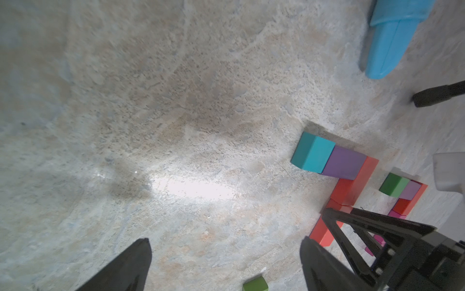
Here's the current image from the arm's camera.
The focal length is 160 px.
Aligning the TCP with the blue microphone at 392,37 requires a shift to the right.
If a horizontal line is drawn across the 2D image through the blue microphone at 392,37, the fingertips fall below it.
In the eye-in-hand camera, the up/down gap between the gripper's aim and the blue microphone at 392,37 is 10 cm up.
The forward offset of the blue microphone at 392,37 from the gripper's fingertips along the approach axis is 8 cm.
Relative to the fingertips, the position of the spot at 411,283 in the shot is lower.
